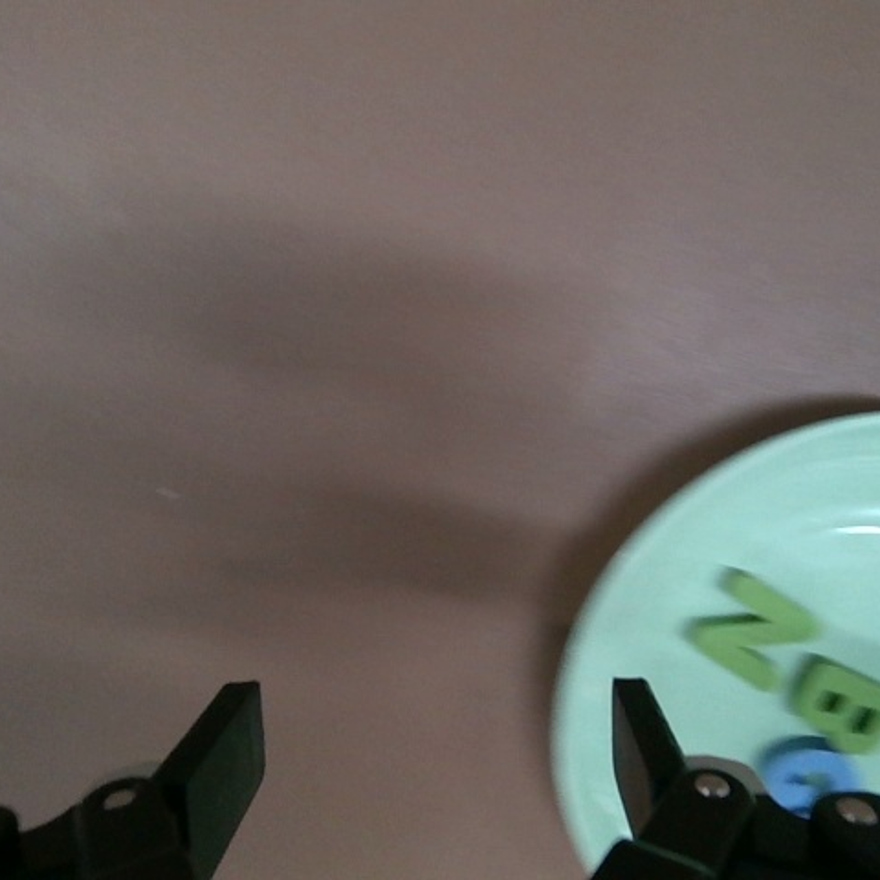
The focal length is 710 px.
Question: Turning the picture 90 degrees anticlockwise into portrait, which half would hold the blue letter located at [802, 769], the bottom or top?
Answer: top

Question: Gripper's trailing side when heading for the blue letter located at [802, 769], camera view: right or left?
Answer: left

